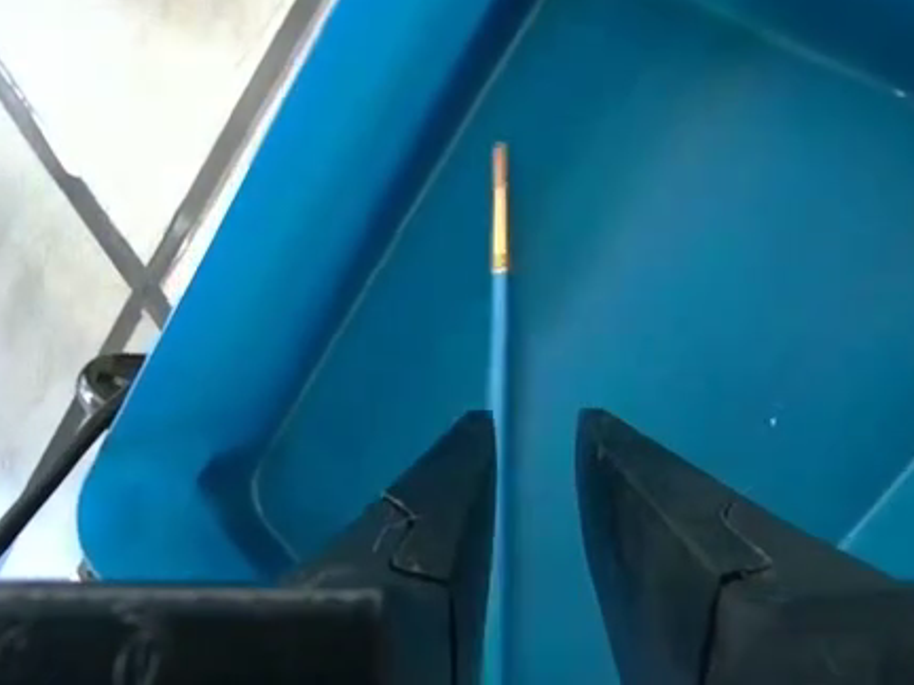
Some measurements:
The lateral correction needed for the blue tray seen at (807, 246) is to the right.
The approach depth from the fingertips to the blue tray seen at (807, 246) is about 8.0 cm.
